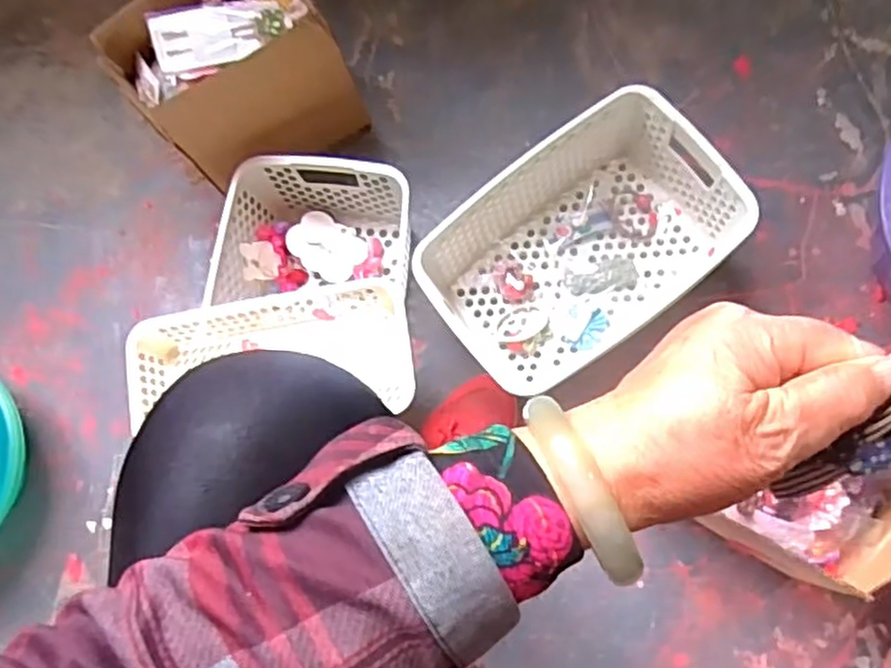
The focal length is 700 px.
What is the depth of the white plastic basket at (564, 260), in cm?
71.0
